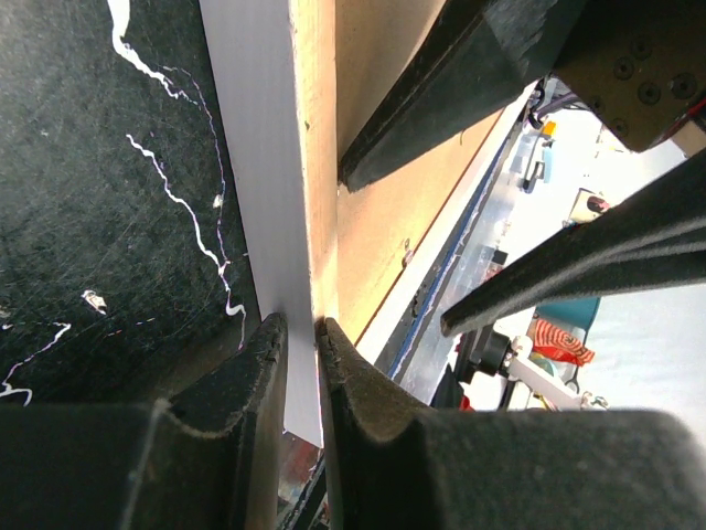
the depth at the point at [415, 275] (cm)? Just the number.
26.9

Depth reading at the point at [620, 38] (cm)? Just the number.
13.5

What's the depth of the point at [259, 165] in this frame (cm)? Just the number.
10.5

Depth to the point at [622, 64], please. [cm] Just the number.
13.8

Is the point at [152, 48] nearer to the camera than the point at [191, 490], or the other way round?
point at [191, 490]

what is distance of the point at [288, 127] to the camera
[cm] Just the number.
9.5

